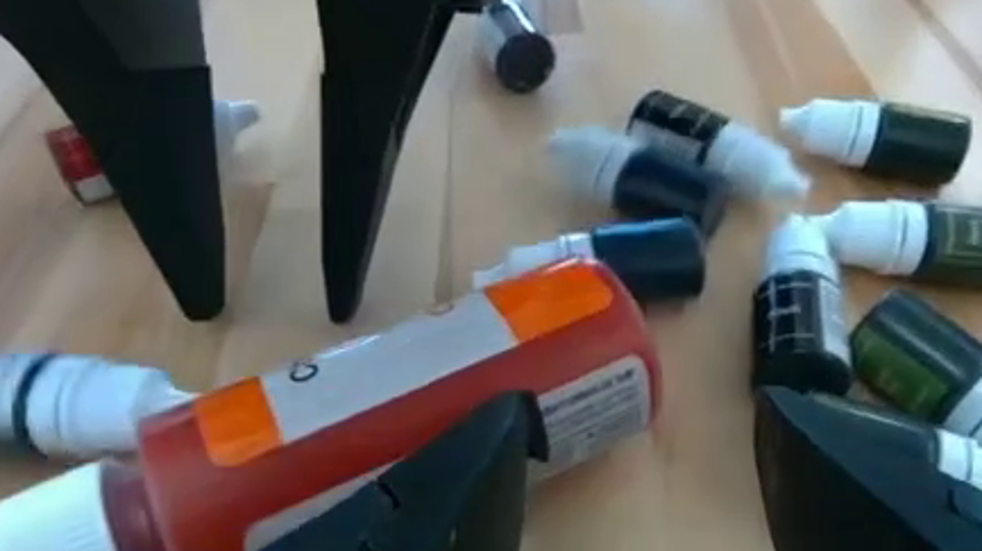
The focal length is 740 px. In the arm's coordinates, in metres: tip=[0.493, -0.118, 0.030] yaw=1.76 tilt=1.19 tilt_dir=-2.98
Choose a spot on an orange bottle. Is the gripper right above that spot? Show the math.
Orange bottle: pixel (418, 393)
Where the gripper would land: (628, 528)
Offset right in the image: about -0.033 m
Offset up in the image: about 0.001 m
Image right, in the arm's axes = (cos(yaw), sin(yaw)) = (cos(1.76), sin(1.76)) = (-0.188, 0.982)
Image up, in the arm's axes = (-sin(yaw), cos(yaw)) = (-0.982, -0.188)
Move = offset right * image right + offset up * image up = -0.033 * (-0.188, 0.982) + 0.001 * (-0.982, -0.188) = (0.005, -0.033) m
New position = tip + move = (0.493, -0.118) + (0.005, -0.033) = (0.498, -0.151) m
Distance to move = sqrt(0.005^2 + (-0.033)^2) = 0.033 m
Lined up (within 0.02 m)? 0.033 >= 0.02, so no
